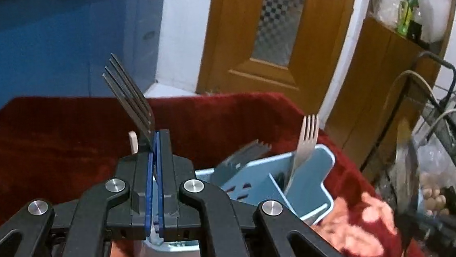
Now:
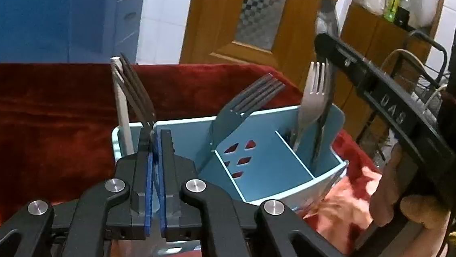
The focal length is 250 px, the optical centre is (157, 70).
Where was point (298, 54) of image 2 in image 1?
[314, 69]
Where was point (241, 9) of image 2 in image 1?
[258, 27]
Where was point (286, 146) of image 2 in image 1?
[277, 189]
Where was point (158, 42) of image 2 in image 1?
[177, 60]
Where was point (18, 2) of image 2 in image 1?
[40, 31]
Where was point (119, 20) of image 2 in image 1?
[139, 40]
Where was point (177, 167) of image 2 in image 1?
on the gripper
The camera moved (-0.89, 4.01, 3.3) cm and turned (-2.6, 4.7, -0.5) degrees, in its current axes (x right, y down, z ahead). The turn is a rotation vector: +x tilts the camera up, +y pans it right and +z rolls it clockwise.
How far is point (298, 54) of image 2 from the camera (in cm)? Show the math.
In image 1: (314, 69)
Lens distortion: too large to triangulate
Depth by eye ~ 134.4 cm
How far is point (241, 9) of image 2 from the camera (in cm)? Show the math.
In image 1: (258, 27)
Lens distortion: too large to triangulate
Depth by eye ~ 136.7 cm
